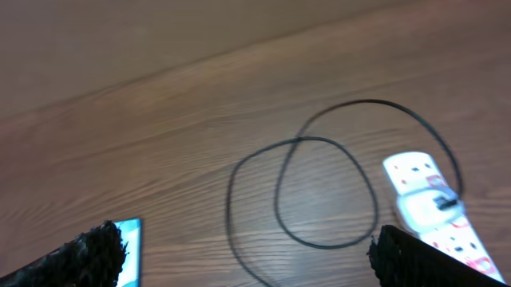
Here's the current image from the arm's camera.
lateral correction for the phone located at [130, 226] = Left
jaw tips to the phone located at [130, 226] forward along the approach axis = 11 inches
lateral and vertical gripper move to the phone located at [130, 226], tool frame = Left 9 inches, down 10 inches
